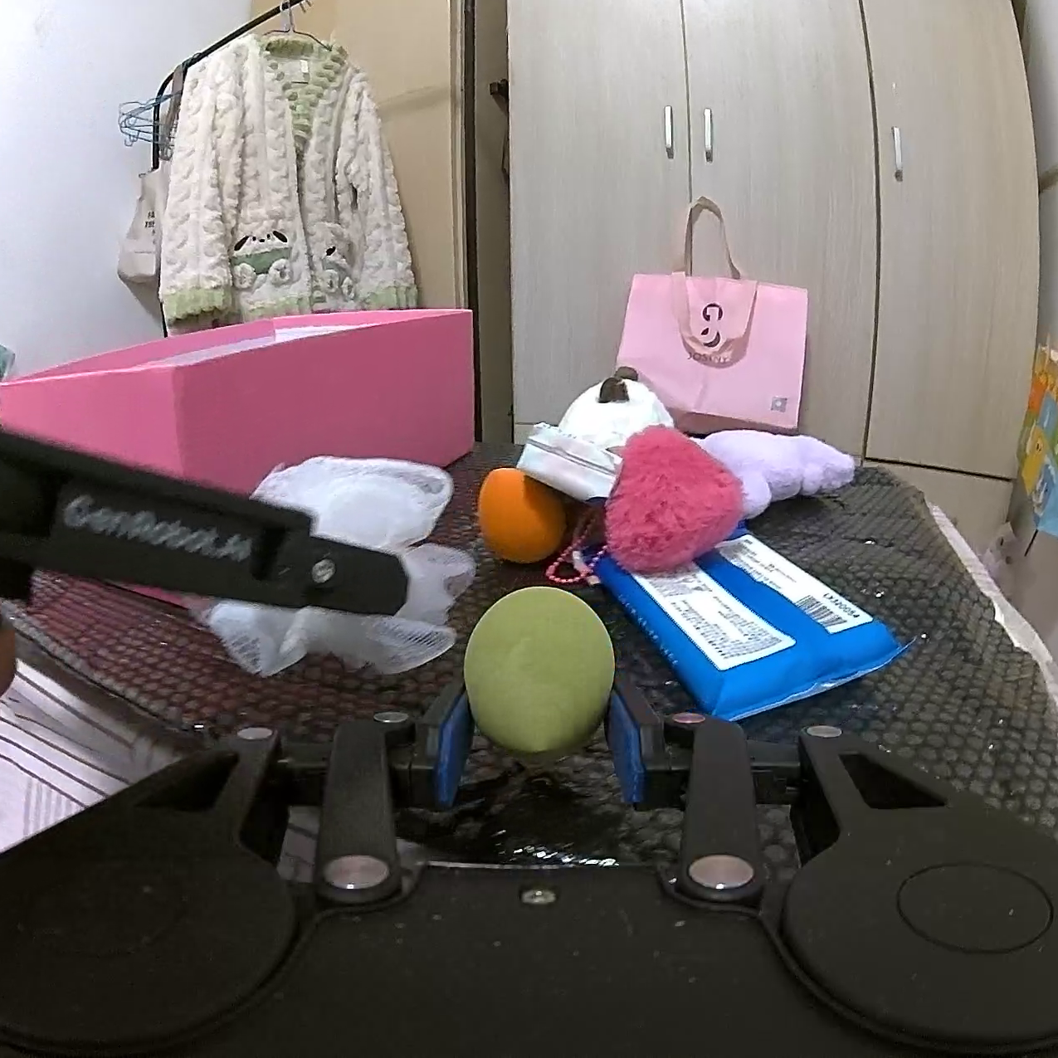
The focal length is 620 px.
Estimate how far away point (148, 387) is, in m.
0.206
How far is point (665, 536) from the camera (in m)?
0.241
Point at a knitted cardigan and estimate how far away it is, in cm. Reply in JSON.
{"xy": [280, 216], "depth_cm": 94.8}
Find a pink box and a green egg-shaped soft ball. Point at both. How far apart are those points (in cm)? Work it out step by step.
Pink box: at (225, 404), depth ≈ 22.8 cm
Green egg-shaped soft ball: at (538, 666), depth ≈ 12.2 cm
Offset in the image plane ≈ 15.5 cm
Depth offset = 22.8 - 12.2 = 10.6 cm
Distance = √(offset in the image plane² + depth offset²) = √(15.5² + 10.6²) = 18.8 cm
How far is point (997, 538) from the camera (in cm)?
98.0
